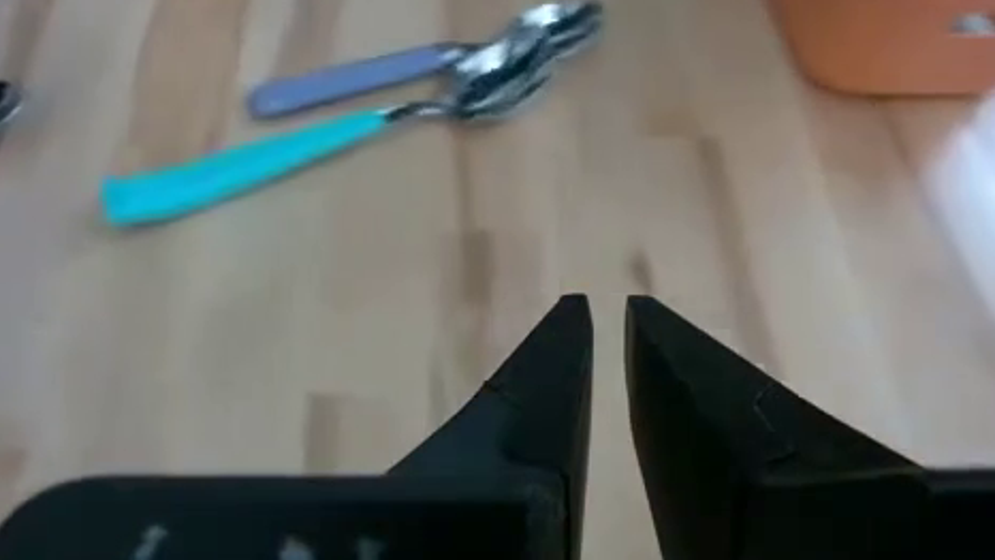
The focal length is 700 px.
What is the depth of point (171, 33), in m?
0.320
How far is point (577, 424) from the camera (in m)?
0.067
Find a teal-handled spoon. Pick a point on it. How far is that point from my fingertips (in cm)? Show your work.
Where the fingertips would meet: pixel (621, 330), depth ≈ 10.9 cm
Teal-handled spoon: pixel (148, 197), depth ≈ 26.1 cm
Forward = object depth − fingertip depth = 26.1 − 10.9 = 15.2 cm
Right of the fingertips ≈ -16.5 cm
Down from the fingertips ≈ -2.4 cm
Distance = √(forward² + right² + down²) = √(15.2² + (-16.5)² + (-2.4)²) = 22.6 cm
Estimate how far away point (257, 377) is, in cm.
24.4
